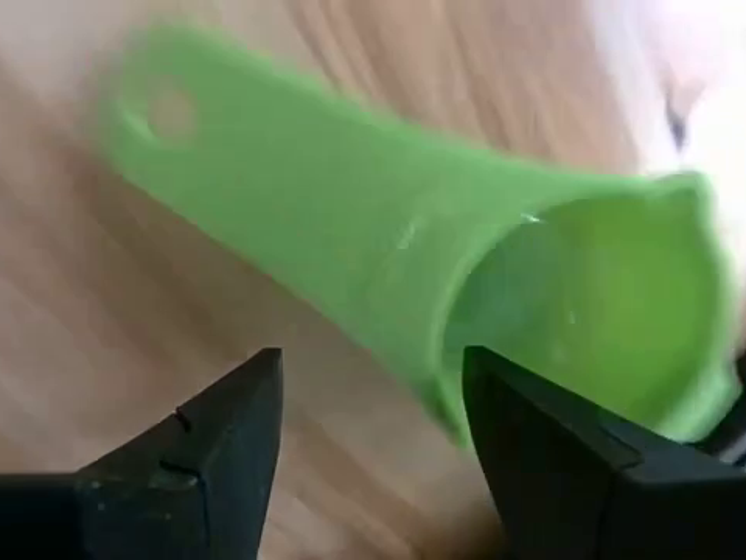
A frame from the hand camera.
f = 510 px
What vertical offset, in the gripper frame, lies between the green cup and the gripper's approach axis (centimetres)? Roughly is fine.
Answer: A correction of 3 cm up.
